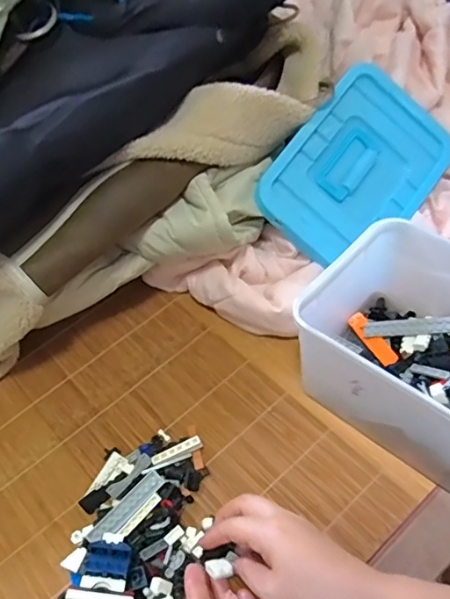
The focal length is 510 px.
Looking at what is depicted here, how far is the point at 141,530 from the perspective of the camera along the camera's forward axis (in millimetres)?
403

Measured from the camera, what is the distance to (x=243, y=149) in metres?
0.526

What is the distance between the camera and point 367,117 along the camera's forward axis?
0.585 meters

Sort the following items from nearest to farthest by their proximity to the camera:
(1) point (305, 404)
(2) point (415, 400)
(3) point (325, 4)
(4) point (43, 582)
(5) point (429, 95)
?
(2) point (415, 400) < (4) point (43, 582) < (1) point (305, 404) < (5) point (429, 95) < (3) point (325, 4)

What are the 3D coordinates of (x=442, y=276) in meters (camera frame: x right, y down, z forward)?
(0.193, -0.018, 0.462)

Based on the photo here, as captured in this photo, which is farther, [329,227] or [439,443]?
[329,227]

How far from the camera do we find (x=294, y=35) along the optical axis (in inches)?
23.51

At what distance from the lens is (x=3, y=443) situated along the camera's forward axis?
1.578ft

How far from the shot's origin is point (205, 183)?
50.5 cm

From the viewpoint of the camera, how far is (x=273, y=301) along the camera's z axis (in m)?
0.503

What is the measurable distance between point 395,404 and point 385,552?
0.123m

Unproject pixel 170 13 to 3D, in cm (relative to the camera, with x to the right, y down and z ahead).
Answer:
(-5.2, -26.1, 52.8)

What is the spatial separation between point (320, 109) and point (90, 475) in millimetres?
435

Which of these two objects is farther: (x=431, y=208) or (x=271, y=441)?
(x=431, y=208)

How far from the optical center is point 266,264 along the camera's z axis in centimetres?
54.6

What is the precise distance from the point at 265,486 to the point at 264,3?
0.468m

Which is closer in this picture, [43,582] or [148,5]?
[43,582]

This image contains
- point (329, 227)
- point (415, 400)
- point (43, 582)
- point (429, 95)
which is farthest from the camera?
point (429, 95)

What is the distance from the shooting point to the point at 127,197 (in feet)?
1.572

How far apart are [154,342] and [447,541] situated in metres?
0.336

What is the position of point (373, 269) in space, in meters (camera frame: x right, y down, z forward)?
(0.145, -0.026, 0.510)

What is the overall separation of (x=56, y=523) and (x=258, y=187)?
37.4 cm

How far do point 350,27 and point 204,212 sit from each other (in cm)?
33.9
